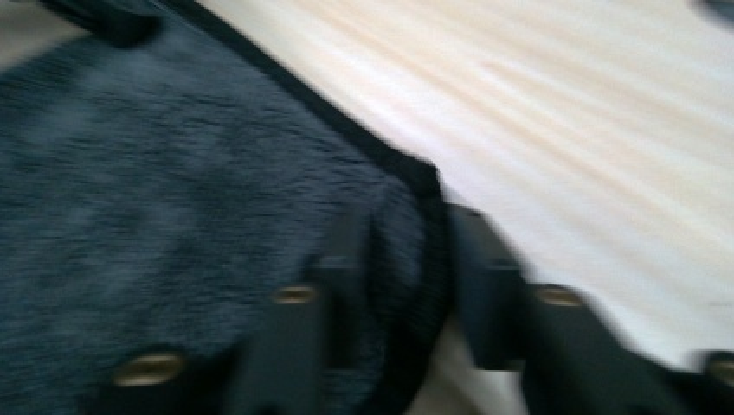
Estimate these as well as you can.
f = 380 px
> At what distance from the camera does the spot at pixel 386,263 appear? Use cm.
9.0 cm.
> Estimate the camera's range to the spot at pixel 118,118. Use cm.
13.3 cm.
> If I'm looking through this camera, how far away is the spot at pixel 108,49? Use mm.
158 mm.
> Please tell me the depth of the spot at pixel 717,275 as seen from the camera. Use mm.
104 mm.
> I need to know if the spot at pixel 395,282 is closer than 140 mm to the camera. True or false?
True.
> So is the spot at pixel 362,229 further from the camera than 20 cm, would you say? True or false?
False.
